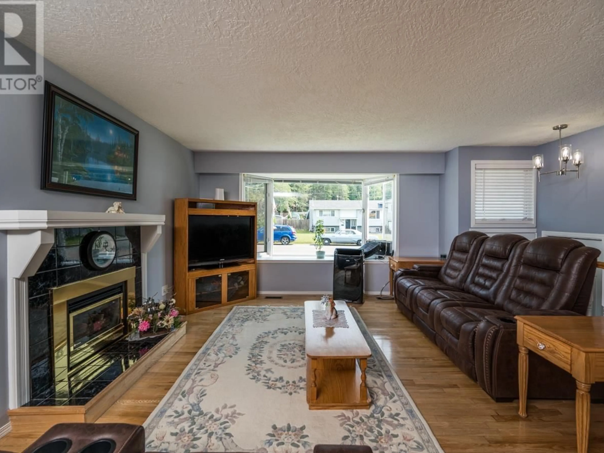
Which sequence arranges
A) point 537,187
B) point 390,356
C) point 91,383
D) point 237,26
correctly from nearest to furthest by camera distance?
1. point 237,26
2. point 91,383
3. point 390,356
4. point 537,187

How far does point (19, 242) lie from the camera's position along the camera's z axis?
1.77 metres

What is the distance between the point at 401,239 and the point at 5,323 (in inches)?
187

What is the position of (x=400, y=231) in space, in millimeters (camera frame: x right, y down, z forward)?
(1726, 78, 4902)

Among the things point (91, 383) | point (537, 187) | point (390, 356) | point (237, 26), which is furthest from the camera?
point (537, 187)

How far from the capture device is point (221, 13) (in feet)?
4.98

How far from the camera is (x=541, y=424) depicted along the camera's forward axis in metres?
1.83

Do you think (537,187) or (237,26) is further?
(537,187)

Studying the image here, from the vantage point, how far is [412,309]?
3.43 meters

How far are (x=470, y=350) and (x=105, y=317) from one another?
323cm

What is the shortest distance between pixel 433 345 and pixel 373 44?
285 cm

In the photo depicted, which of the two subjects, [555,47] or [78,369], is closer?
[555,47]

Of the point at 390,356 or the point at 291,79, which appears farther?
the point at 390,356

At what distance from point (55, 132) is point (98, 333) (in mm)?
1716

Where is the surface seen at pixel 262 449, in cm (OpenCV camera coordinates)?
(-23, 129, 164)

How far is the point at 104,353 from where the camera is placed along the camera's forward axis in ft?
8.22

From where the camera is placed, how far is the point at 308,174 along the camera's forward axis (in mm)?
5100

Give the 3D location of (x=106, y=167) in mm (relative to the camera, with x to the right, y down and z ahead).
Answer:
(-1774, -533, 2592)

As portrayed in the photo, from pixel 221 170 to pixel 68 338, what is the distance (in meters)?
3.16

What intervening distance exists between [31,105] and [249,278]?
133 inches

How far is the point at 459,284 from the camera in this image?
3508 mm

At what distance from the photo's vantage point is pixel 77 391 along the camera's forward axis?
1982 mm

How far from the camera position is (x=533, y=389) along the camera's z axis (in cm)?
203
